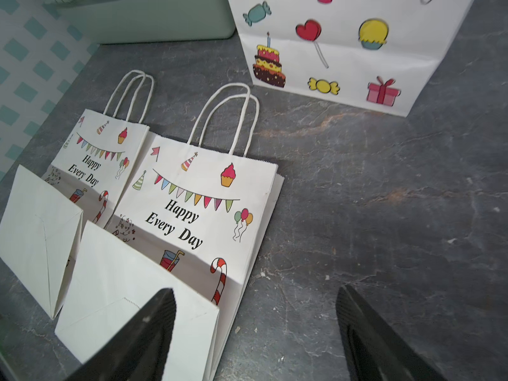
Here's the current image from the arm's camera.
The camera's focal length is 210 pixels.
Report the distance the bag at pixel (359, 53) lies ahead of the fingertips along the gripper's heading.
0.186 metres more.
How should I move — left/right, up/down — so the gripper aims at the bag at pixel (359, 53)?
Needs 0.104 metres right and 0.102 metres up to point at the bag at pixel (359, 53).
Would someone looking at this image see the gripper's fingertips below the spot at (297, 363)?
No.
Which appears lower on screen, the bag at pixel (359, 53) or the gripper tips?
The gripper tips are lower in the image.
